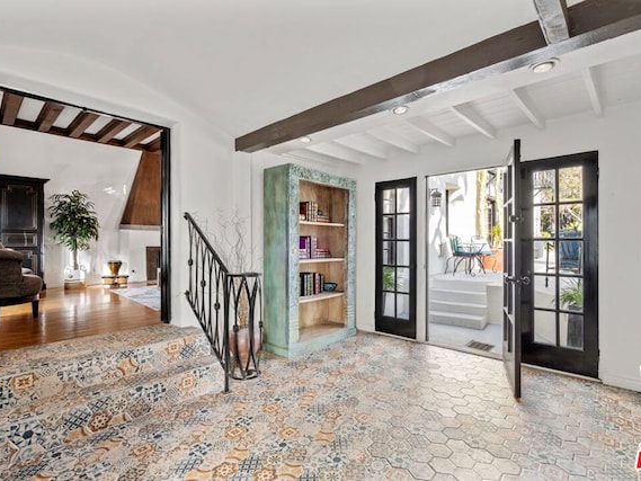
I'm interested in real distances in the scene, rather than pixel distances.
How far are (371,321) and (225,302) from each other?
8.29 ft

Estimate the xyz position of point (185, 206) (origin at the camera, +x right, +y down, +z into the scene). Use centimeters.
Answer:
(-131, -33, 329)

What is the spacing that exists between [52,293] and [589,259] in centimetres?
781

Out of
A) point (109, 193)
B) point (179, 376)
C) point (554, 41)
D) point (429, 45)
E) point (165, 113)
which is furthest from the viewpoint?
point (109, 193)

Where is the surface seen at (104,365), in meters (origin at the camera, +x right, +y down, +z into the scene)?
(-1.60, 0.92, 2.52)

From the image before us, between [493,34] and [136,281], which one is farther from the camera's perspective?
[136,281]

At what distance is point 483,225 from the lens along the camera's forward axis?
876cm

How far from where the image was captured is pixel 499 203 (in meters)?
9.04

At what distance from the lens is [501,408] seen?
8.41 feet

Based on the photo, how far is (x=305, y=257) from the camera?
4.27 m

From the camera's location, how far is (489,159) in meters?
3.73

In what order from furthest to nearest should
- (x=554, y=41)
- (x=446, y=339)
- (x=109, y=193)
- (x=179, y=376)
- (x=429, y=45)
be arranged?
(x=109, y=193), (x=446, y=339), (x=179, y=376), (x=429, y=45), (x=554, y=41)

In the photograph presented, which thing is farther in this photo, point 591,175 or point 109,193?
point 109,193

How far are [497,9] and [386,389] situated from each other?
279 cm

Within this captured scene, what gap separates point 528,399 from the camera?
2711mm

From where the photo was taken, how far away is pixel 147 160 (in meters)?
6.69

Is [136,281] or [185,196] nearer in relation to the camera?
[185,196]

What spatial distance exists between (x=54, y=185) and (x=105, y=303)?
10.6 ft

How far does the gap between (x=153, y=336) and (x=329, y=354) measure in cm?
183

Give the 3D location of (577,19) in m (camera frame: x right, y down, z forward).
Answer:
(1.25, -1.07, 1.60)

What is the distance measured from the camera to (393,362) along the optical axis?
358 cm

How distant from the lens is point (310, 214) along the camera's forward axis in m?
4.25

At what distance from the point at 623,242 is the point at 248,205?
3664 millimetres
